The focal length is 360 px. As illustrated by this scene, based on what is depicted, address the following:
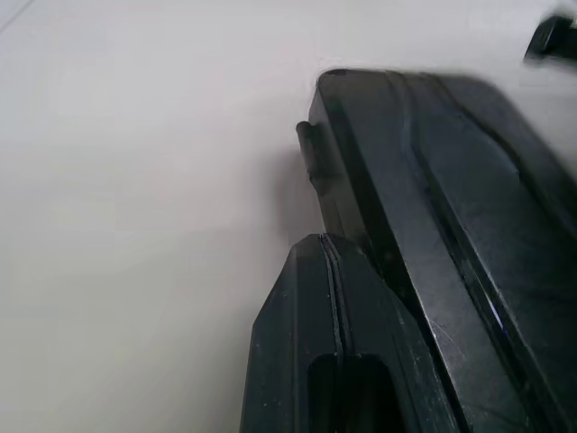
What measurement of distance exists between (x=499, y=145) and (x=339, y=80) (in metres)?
0.059

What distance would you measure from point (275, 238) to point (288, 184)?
0.024 meters

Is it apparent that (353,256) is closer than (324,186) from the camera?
Yes

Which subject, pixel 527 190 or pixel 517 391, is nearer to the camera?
pixel 517 391

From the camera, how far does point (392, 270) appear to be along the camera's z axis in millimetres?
85

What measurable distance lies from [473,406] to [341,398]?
29mm

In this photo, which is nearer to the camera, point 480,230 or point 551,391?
point 551,391

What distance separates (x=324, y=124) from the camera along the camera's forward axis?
0.122 m

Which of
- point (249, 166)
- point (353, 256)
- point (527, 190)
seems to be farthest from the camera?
point (249, 166)

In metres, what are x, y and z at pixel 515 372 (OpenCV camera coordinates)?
(0.047, 0.031, 0.072)

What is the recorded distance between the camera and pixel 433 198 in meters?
0.098

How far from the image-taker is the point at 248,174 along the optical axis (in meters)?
0.131

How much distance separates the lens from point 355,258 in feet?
0.264

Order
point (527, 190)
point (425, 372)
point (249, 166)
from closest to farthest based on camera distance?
point (425, 372), point (527, 190), point (249, 166)

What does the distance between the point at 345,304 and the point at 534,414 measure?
0.141 ft

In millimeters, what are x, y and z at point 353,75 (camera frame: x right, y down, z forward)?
(25, -55, 132)

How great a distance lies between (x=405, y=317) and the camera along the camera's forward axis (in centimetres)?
6.8

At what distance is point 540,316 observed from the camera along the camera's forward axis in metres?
0.080

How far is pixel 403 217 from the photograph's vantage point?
0.091m

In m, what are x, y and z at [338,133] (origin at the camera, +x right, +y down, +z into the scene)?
(0.016, -0.029, 0.114)

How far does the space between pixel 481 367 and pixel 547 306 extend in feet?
0.081

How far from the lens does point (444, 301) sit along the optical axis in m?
0.080
